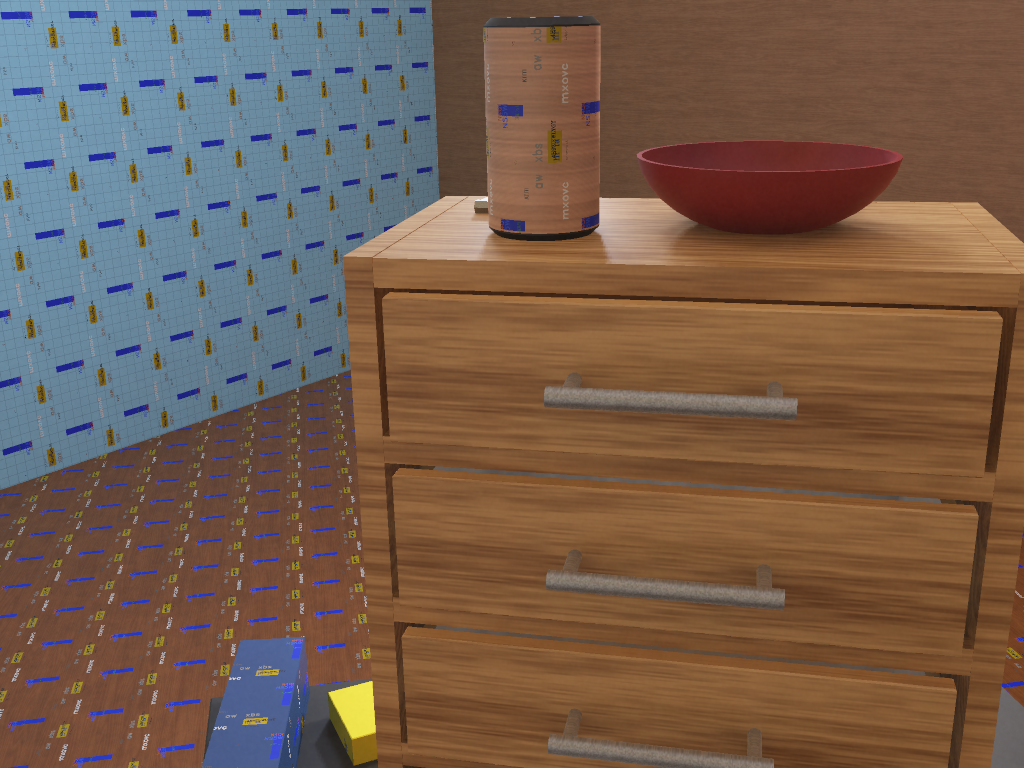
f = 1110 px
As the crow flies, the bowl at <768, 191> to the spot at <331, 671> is 249 cm.
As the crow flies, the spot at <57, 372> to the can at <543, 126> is 390 cm.
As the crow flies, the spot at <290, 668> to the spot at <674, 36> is 398 cm.
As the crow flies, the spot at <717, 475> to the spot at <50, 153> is 387 cm.
